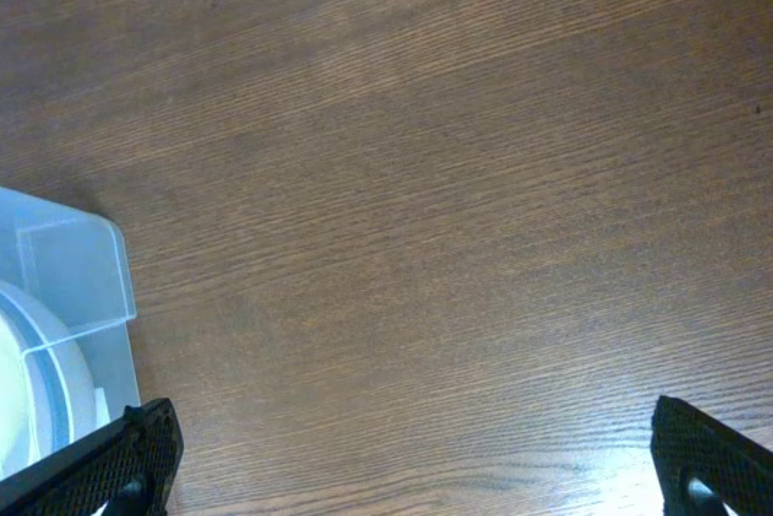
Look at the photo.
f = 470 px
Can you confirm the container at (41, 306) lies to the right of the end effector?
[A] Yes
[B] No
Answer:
B
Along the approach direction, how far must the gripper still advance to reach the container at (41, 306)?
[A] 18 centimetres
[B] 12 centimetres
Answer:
A
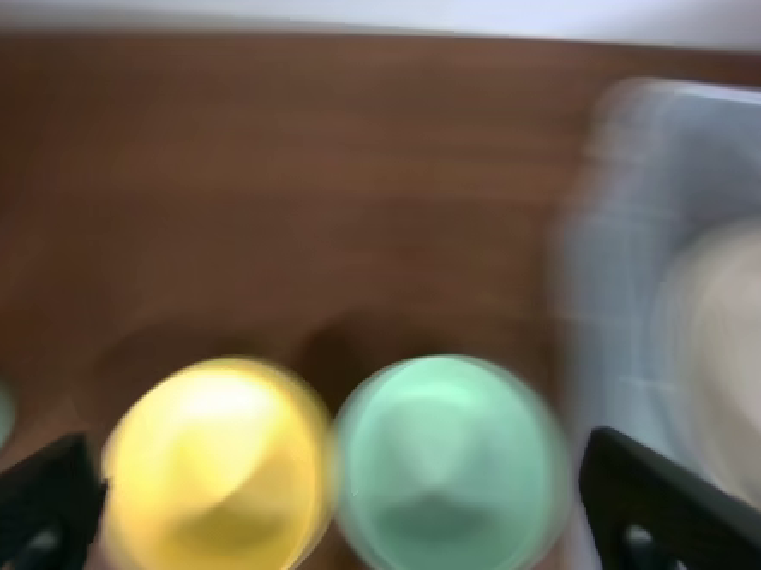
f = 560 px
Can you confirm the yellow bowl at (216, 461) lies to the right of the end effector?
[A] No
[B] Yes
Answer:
A
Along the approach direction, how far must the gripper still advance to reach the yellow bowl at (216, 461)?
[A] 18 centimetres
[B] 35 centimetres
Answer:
A
